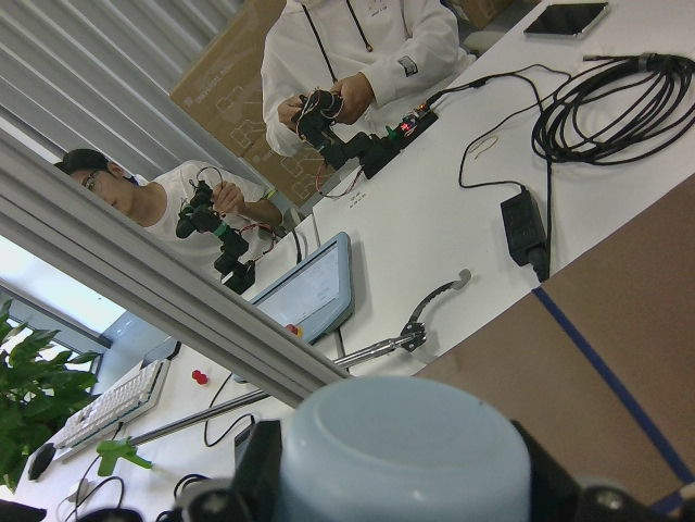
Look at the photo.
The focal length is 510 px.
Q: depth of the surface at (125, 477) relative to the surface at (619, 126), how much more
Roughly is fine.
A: ~36 centimeters
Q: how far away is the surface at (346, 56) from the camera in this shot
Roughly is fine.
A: ~135 centimeters
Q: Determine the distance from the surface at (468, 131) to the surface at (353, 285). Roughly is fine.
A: ~37 centimeters
